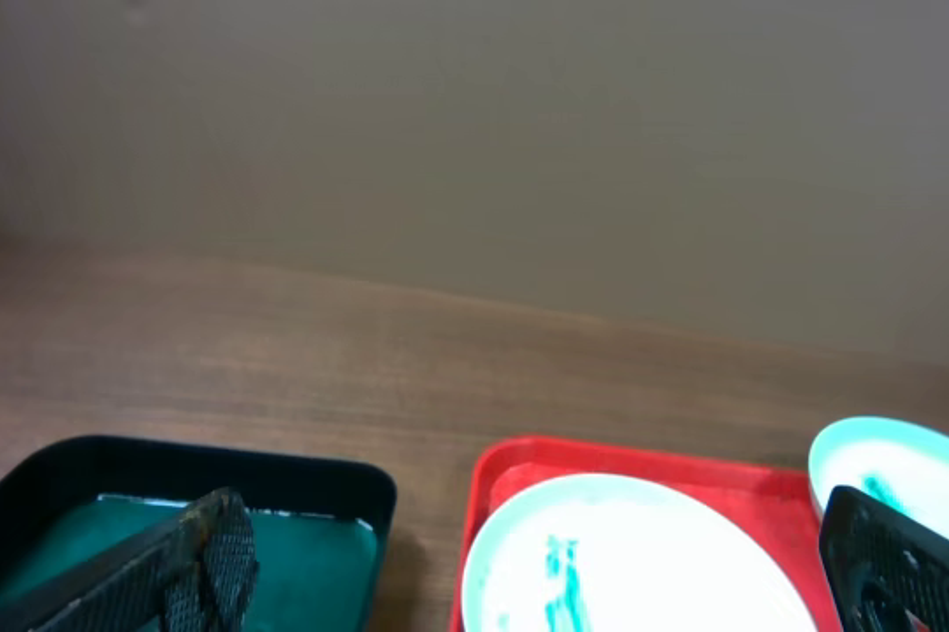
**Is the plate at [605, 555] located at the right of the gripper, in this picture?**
yep

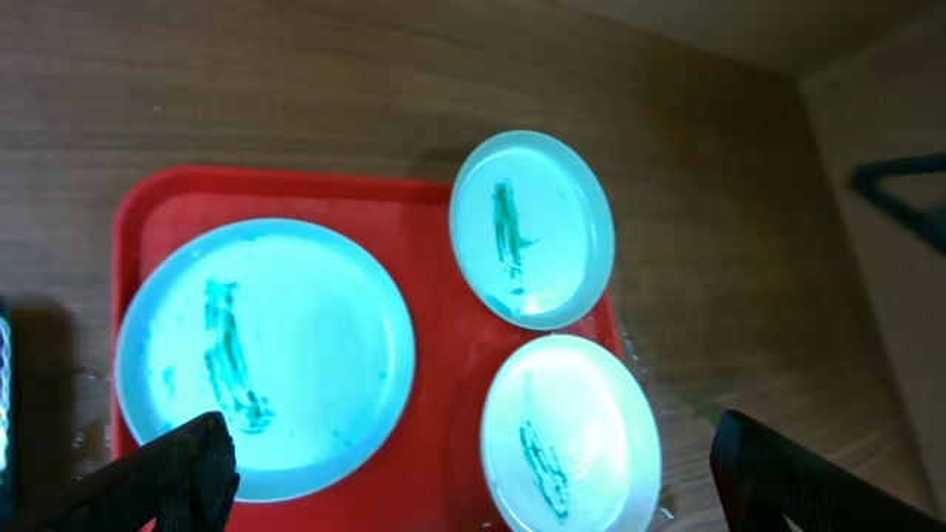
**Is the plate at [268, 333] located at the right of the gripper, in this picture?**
nope

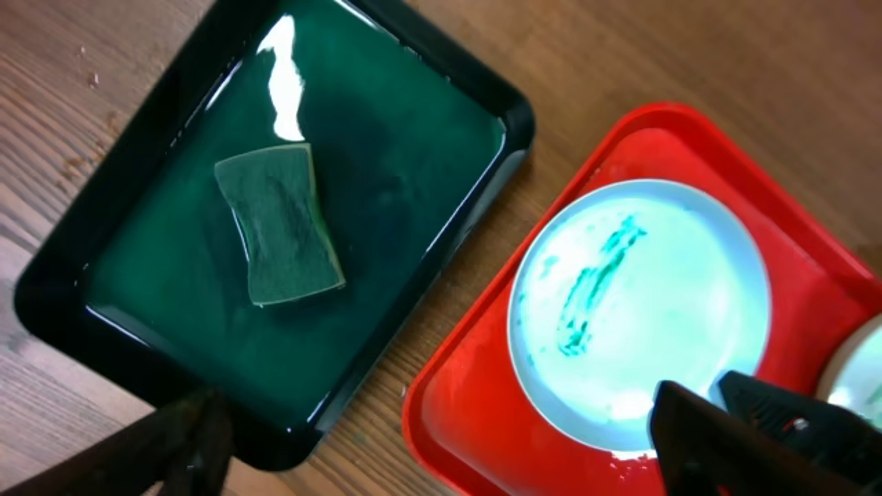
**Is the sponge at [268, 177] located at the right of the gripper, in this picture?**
nope

